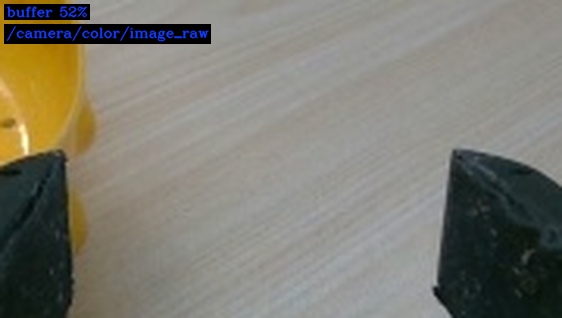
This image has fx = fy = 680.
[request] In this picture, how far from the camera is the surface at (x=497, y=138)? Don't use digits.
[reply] Eight inches
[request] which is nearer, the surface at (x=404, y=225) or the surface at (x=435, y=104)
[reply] The surface at (x=404, y=225)
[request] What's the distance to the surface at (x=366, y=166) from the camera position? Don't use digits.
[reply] Eight inches
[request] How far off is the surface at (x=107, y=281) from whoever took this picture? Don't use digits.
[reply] Six inches
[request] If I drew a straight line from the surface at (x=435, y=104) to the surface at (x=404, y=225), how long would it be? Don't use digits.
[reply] Two inches
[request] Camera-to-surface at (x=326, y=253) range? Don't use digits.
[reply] Seven inches
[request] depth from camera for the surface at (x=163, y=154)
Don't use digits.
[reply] Eight inches
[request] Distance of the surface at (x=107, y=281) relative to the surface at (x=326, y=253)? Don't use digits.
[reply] Two inches
